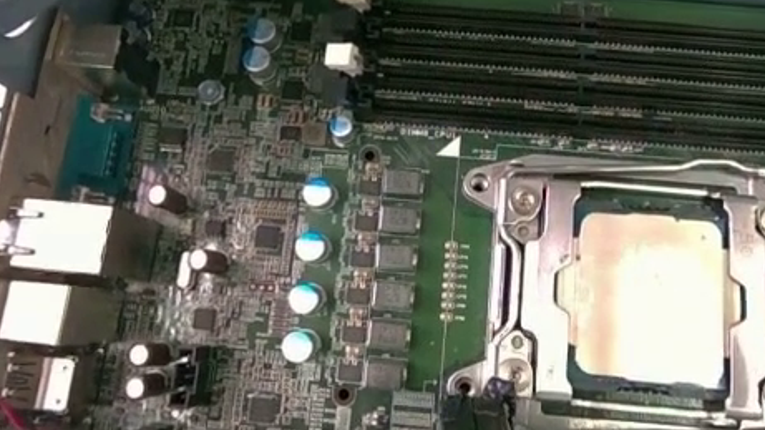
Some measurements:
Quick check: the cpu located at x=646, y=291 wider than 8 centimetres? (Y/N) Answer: N
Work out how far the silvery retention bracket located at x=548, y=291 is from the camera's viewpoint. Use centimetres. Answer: The depth is 17.7 centimetres.
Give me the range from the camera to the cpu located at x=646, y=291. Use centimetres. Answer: Approximately 17.5 centimetres.
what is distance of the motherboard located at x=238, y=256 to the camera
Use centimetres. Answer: Depth: 18.7 centimetres.
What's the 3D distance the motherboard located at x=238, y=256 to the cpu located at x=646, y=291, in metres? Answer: Estimated: 0.113 metres.
